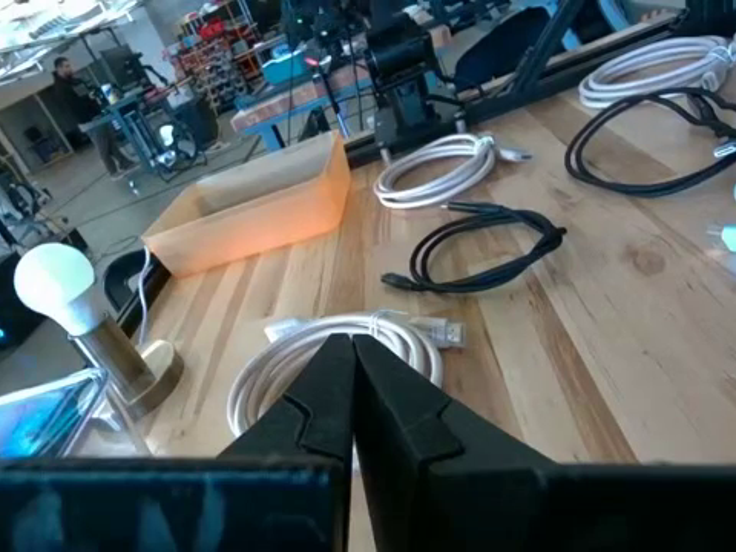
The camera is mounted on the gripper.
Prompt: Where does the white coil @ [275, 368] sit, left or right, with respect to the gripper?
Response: Left

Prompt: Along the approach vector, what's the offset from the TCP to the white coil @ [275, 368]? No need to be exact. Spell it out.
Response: Two hundred thirty-four millimetres

